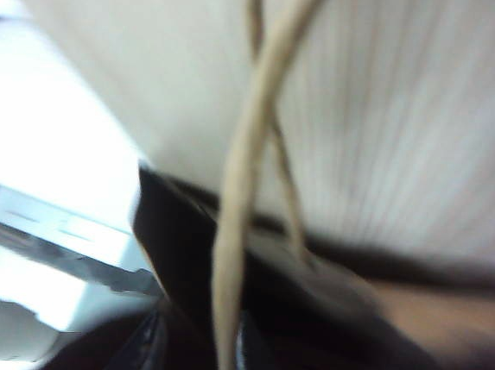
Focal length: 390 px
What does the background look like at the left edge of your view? It is very bright and blurry, mostly white with some grey areas.
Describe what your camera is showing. A blurry close-up shows tan cord-like strands hanging in front of a pale beige surface with faint stripes, with dark shapes below and a bright white area to the left.
Give me the depth of the spot near (389, 85). Say it as you would aloud. seven centimetres
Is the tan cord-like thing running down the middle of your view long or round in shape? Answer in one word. Long
Is the tool tip left of the spot near (389, 85)? yes
